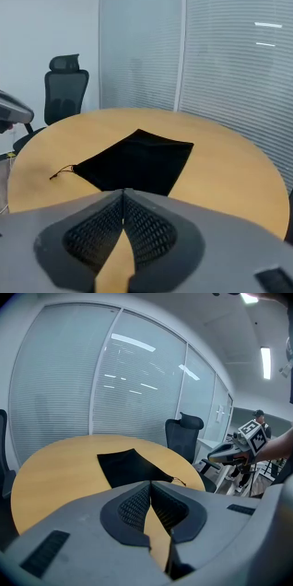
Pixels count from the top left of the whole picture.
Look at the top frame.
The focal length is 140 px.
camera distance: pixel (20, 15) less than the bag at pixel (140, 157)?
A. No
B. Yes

A.

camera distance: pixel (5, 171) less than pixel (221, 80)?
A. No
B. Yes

A.

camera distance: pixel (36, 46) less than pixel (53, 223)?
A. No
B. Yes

A.

